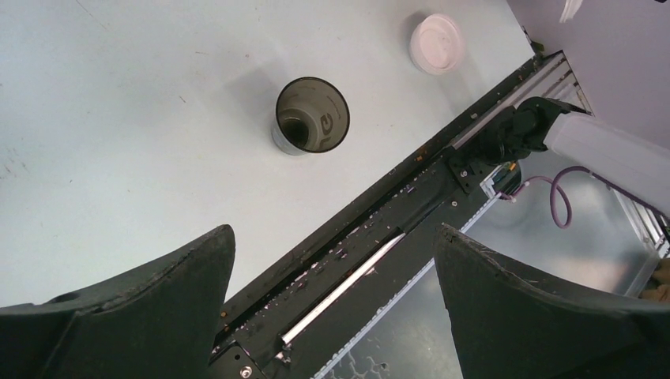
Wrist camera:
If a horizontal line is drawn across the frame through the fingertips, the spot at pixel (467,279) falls below it.
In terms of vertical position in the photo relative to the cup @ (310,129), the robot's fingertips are further down.
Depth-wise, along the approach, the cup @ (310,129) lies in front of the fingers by 29 centimeters.
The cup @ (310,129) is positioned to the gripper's left.
